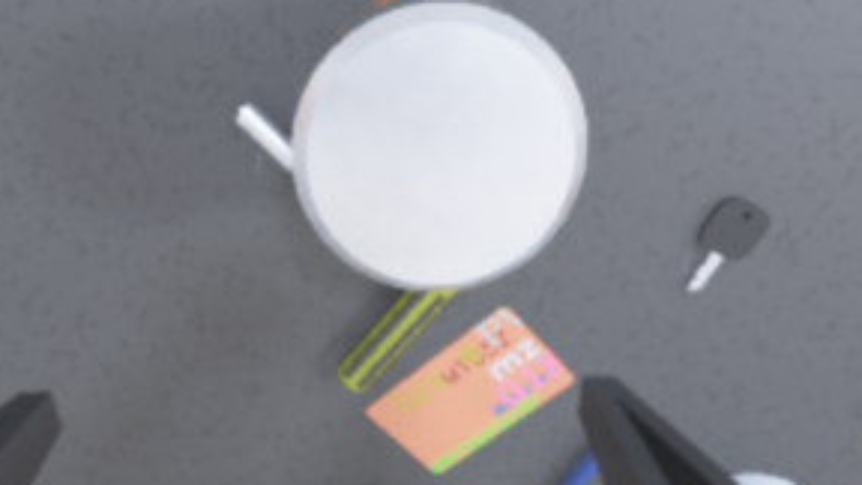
Question: Where does the key at pixel (x=728, y=235) sit, left or right, with respect to the gripper?
Answer: right

Question: In end-effector terms, how much left/right and up/down until the tool tip points at the can at pixel (x=438, y=139), in inches?
Answer: right 0.9, up 0.5

Question: Is the separation between the card at pixel (x=471, y=390) and the tool tip below 20 inches? (yes/no)
Answer: yes

Question: How close are the fingertips to the battery at pixel (x=267, y=133), distance-wise, in inches?
Answer: 7.6

Question: What is the separation between the fingertips and the screwdriver at pixel (x=390, y=336), in inches?
Answer: 8.2

